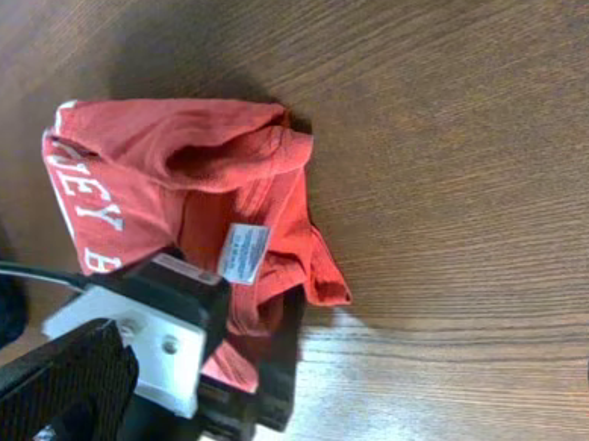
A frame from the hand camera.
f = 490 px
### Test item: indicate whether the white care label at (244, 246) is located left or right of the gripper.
The white care label at (244, 246)? left.

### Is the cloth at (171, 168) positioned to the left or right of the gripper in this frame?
For the cloth at (171, 168), it's left.

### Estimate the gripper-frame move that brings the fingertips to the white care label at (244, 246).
It's 6.9 cm left, 5.6 cm down and 17.9 cm forward.

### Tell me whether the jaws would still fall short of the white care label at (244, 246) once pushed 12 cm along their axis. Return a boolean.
True

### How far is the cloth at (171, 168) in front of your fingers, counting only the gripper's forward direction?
18.9 cm.

